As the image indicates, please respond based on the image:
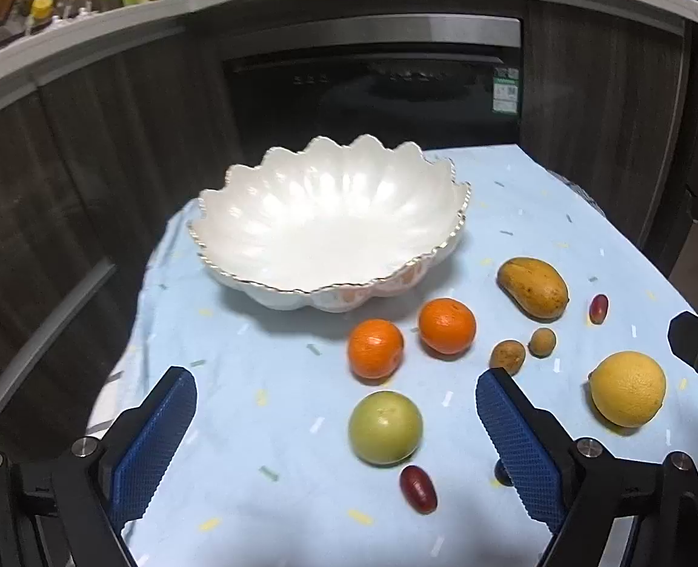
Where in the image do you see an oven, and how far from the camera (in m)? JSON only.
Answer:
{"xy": [375, 97], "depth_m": 0.621}

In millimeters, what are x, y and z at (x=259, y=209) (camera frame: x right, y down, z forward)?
(-106, -87, 426)

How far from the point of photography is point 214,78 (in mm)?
667

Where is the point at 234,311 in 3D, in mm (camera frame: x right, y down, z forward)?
(-109, 27, 341)

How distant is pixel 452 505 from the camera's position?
196 millimetres

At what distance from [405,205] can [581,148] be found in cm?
40.9

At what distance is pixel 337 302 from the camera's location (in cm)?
27.7

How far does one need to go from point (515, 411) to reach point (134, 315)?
2.254 feet

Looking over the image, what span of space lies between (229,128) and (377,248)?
22.07 inches

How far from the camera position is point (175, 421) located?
0.090 metres

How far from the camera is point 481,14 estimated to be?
1.499 feet

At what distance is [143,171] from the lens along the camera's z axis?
576 mm

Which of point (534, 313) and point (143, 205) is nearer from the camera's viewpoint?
point (534, 313)

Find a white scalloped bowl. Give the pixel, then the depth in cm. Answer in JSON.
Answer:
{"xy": [332, 225], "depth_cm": 42.7}

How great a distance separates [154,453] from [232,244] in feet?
1.062

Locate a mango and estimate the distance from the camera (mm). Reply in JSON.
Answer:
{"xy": [532, 288], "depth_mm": 288}

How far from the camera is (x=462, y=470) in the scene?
0.699 feet

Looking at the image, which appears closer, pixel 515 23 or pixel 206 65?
pixel 515 23

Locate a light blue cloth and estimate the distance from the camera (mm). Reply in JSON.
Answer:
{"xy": [278, 533], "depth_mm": 191}

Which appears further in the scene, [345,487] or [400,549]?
[345,487]

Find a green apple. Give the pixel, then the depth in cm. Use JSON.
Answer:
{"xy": [385, 427], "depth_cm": 20.6}

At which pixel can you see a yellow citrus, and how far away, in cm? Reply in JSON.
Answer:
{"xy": [628, 387], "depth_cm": 19.0}

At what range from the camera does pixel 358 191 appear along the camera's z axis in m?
0.457
